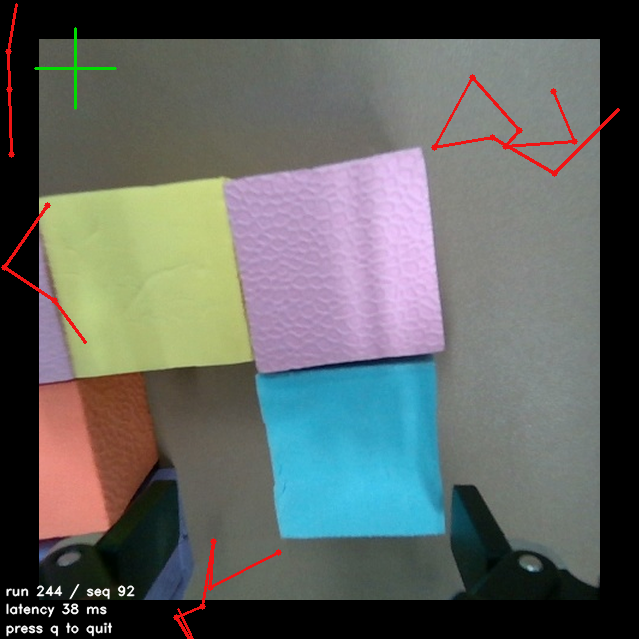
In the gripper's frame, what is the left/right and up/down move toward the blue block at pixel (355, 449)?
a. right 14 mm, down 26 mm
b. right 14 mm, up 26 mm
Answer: b
